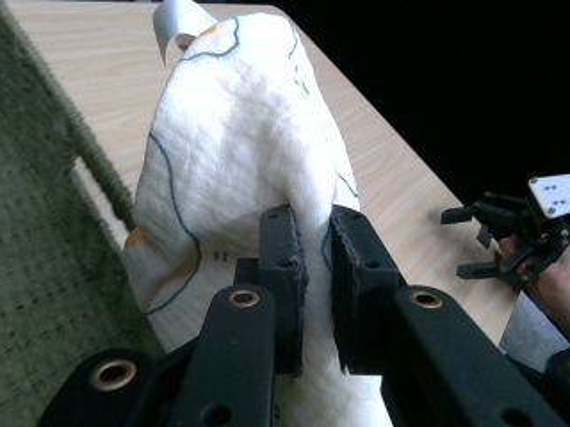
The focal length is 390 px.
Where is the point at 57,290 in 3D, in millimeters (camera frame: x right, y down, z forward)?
(-151, 51, 252)

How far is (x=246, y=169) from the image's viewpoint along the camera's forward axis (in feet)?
0.386

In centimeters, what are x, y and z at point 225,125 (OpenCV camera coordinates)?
(-1.9, -2.8, 12.1)

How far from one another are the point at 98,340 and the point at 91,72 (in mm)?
269

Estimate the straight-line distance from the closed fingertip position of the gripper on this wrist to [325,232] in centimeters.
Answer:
1.5

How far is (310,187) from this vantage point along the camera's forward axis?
10.1cm

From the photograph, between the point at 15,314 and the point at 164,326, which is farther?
the point at 15,314

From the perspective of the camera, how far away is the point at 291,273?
7.9 centimetres

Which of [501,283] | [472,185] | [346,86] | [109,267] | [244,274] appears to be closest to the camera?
[244,274]

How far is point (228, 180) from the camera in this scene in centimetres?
12.0

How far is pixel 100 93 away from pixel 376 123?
15.78 inches

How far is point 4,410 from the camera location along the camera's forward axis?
0.208 m

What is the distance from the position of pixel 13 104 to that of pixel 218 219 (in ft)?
0.759

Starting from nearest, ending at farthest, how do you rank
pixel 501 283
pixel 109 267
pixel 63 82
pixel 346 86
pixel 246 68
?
pixel 246 68 < pixel 109 267 < pixel 63 82 < pixel 501 283 < pixel 346 86

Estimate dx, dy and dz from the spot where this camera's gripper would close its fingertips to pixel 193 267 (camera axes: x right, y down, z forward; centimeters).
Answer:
(-3.9, 1.1, 2.0)

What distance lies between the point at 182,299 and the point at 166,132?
58mm

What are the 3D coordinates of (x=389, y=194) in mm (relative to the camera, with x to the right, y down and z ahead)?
(139, -25, 520)

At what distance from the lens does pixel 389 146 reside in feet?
1.928

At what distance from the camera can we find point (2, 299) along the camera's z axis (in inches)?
9.25

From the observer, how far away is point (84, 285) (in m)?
0.262

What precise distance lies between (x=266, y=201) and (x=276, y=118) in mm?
25

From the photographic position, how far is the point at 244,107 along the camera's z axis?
120 mm

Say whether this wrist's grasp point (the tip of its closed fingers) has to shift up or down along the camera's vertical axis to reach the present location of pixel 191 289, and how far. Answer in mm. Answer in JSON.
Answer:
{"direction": "down", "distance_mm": 19}

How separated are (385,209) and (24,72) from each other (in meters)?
0.402

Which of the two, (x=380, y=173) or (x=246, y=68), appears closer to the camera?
(x=246, y=68)

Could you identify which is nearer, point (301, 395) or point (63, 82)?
point (301, 395)

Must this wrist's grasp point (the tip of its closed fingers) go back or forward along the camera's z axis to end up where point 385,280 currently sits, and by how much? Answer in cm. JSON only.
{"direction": "back", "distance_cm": 3.7}
